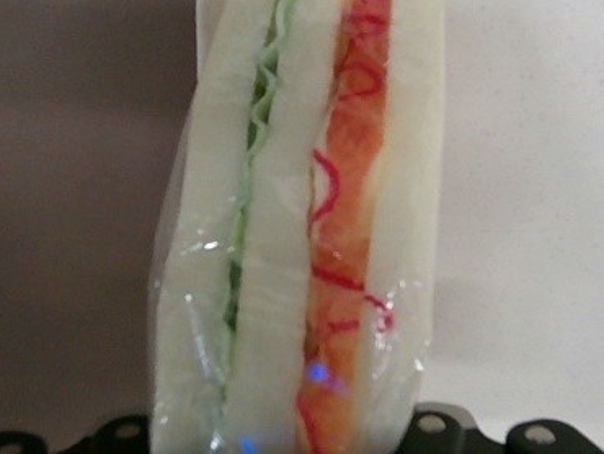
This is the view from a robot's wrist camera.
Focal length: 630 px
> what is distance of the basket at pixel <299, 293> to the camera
no basket in view
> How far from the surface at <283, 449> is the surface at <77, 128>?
about 13.6 centimeters
